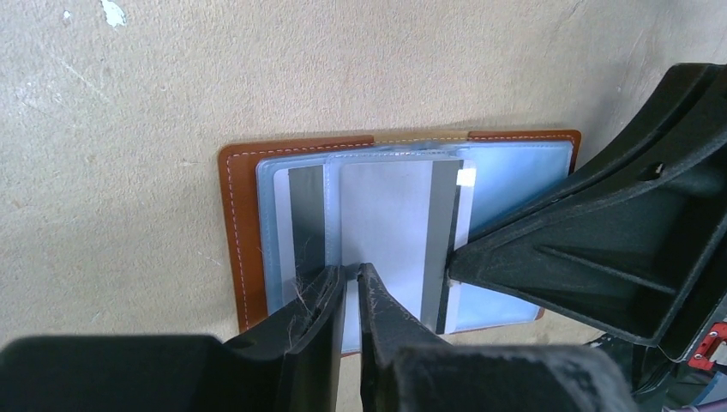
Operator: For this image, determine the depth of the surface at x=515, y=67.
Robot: roughly 16.3 cm
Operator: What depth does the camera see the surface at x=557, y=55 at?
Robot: roughly 17.0 cm
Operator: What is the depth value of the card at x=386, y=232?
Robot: roughly 14.9 cm
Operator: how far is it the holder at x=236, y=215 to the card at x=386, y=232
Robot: roughly 5.8 cm
